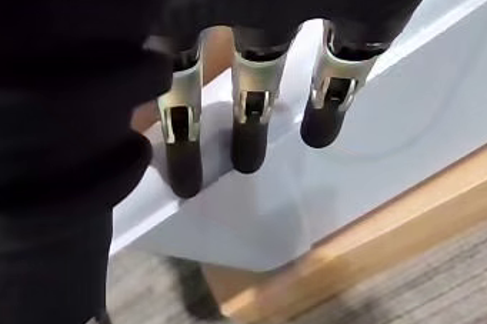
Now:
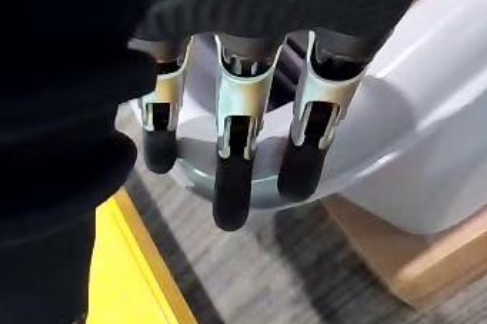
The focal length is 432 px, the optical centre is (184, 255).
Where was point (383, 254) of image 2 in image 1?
[223, 283]
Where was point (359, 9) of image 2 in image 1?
on the gripper
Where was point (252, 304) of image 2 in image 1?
[135, 302]
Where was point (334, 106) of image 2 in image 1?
on the gripper
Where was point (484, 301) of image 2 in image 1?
out of view
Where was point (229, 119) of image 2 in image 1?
moved
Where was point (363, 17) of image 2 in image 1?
on the gripper
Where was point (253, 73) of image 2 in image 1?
on the gripper
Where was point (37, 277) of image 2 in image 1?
on the gripper
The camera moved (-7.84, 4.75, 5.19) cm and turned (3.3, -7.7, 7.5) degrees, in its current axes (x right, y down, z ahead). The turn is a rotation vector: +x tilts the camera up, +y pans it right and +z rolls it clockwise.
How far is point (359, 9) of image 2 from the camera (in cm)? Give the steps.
Match in image 1: it moves with the camera, so can't triangulate
Estimated depth ≈ 6.8 cm
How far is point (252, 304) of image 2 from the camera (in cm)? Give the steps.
Match in image 1: (135, 302)
Lens distortion: small
Corrected for the turn = (135, 302) rotated by (-3.3, 7.7, -7.5) degrees = (201, 329)
Parallax in x = 201 − 252 = -51 px
Pixels from centre = 201 − 184 = 17 px
Depth = (focal length × move right − pixels from centre × move ahead) ÷ parallax = (432 × (-7.84) − 17 × 5.19) ÷ (-51) = (-3386.88 − 88.23) ÷ (-51) = -3475.11 ÷ (-51) = 68.1 cm
